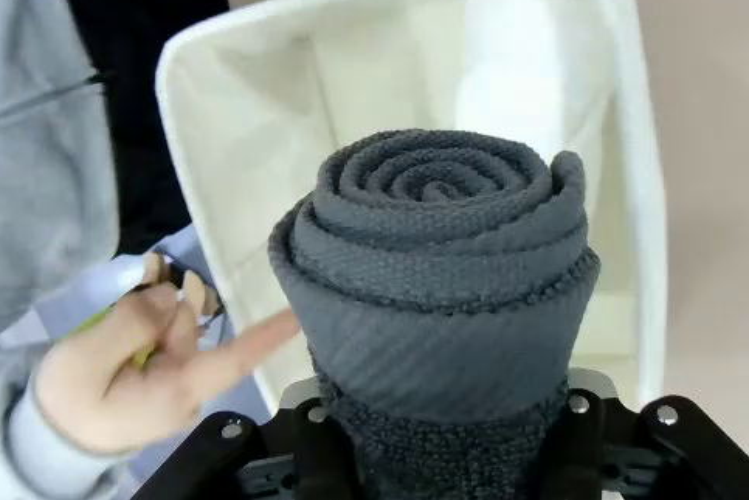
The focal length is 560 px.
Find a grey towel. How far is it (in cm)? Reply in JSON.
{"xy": [434, 266], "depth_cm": 8.3}
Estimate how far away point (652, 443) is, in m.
0.092
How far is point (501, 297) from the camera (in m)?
0.084
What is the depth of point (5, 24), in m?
0.324
